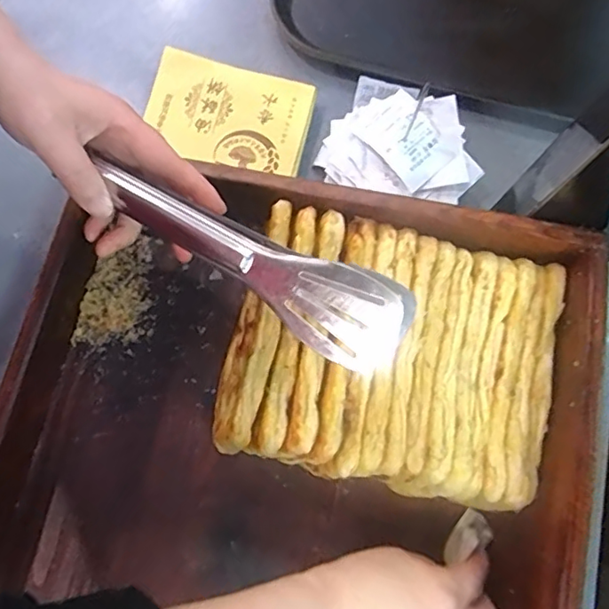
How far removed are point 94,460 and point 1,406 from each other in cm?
8.3

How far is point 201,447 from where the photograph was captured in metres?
0.43

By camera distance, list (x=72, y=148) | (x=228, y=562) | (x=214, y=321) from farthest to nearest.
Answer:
(x=214, y=321) → (x=228, y=562) → (x=72, y=148)

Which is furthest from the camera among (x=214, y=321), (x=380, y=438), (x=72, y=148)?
(x=214, y=321)

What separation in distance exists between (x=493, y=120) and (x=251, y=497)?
39.4cm

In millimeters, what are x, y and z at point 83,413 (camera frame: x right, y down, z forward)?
(-170, 84, 438)

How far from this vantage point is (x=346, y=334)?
270mm

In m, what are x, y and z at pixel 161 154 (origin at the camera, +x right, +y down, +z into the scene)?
(-0.084, -0.088, 0.332)

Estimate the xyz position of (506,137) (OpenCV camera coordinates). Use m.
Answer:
(0.188, -0.156, 0.531)

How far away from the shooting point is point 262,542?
0.42 metres

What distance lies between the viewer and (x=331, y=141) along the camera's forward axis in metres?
0.50

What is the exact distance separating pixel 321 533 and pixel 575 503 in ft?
0.59

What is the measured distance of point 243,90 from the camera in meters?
0.49

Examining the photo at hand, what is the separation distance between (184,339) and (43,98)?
206 millimetres

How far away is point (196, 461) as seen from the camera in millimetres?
431

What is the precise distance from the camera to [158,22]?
555 millimetres

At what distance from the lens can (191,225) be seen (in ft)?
0.99

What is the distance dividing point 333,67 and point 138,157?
262mm

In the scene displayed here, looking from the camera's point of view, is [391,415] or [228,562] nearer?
[391,415]

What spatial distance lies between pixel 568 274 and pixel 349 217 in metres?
0.15

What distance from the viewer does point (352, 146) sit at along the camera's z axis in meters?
0.47

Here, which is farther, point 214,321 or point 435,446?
point 214,321

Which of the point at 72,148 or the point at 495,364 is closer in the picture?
the point at 72,148
